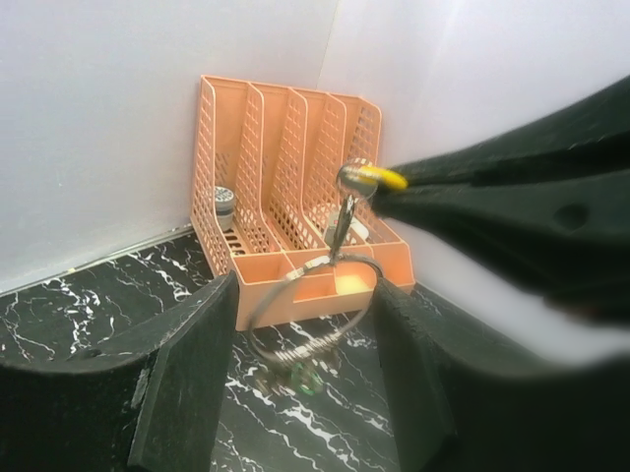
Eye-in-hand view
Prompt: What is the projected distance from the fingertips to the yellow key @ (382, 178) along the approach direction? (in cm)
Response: 3.6 centimeters

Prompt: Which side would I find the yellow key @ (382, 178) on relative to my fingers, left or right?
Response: Right

